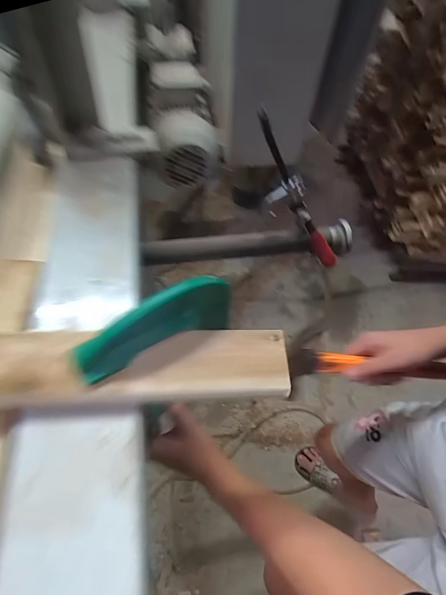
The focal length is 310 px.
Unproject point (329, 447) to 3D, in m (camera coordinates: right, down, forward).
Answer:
(0.215, 0.302, 0.633)

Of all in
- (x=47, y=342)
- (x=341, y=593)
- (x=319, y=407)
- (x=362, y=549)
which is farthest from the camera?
(x=319, y=407)

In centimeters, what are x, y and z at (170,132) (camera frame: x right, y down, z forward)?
(-9.2, -29.1, 55.5)

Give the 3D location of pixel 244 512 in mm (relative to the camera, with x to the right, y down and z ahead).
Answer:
(22, 225, 330)

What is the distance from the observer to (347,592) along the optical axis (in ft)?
0.872

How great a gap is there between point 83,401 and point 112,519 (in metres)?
0.072

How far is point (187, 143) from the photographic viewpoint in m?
0.566

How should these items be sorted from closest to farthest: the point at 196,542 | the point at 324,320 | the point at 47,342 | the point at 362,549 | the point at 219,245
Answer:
1. the point at 47,342
2. the point at 362,549
3. the point at 219,245
4. the point at 196,542
5. the point at 324,320

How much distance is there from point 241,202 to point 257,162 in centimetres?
57.6

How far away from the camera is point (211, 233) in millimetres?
1542

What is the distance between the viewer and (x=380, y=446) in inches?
21.79

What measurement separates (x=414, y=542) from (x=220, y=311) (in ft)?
1.655

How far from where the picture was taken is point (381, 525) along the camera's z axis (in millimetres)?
915

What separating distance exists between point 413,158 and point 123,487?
141.5 centimetres

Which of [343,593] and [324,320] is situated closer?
[343,593]

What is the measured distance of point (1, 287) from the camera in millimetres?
256

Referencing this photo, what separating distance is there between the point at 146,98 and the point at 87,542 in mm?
741

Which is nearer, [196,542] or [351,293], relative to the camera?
[196,542]

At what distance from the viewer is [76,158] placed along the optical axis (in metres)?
0.356

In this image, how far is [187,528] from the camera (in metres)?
0.918

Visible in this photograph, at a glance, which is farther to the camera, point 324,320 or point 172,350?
point 324,320

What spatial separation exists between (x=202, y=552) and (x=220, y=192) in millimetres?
1369

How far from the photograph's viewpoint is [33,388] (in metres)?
0.204
